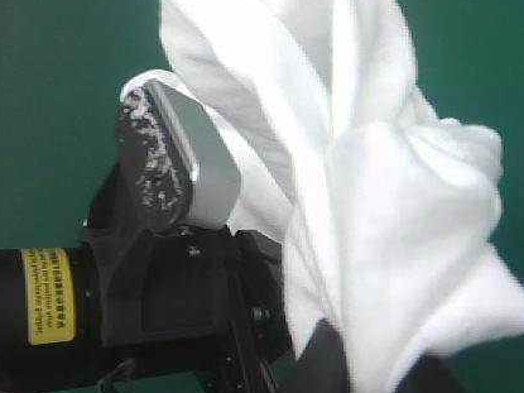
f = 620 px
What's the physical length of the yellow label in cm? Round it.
4 cm

